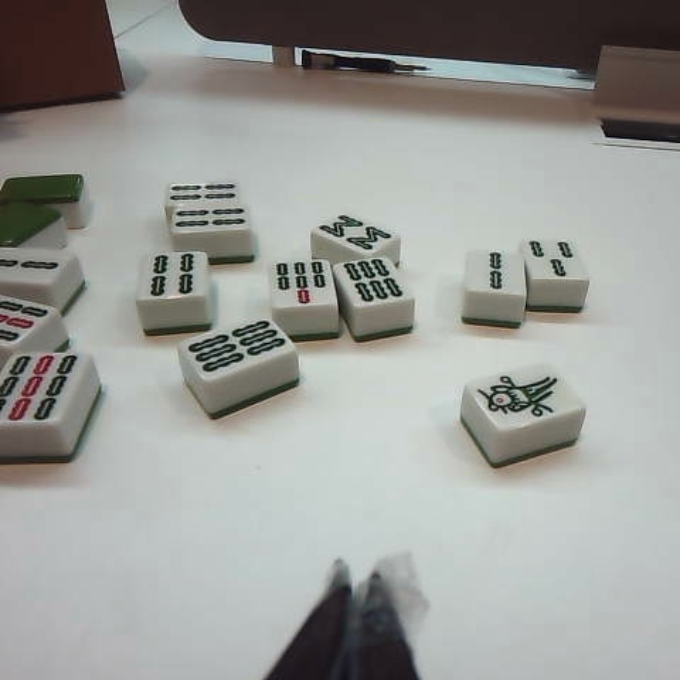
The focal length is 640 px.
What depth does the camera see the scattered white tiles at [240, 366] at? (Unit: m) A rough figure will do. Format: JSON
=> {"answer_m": 0.27}
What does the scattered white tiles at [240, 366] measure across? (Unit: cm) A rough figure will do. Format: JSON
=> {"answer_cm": 5}
